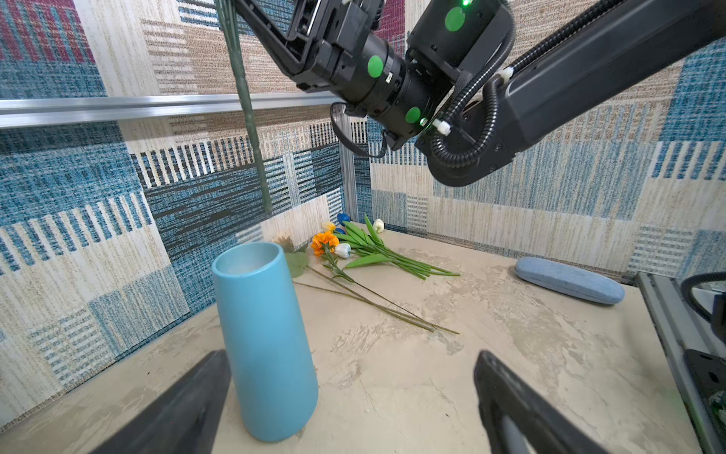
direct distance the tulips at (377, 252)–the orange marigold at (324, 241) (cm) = 14.3
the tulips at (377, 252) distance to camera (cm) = 66.9
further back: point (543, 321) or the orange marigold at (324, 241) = orange marigold at (324, 241)
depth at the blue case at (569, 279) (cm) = 47.1
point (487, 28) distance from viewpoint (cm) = 20.9
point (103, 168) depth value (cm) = 41.9
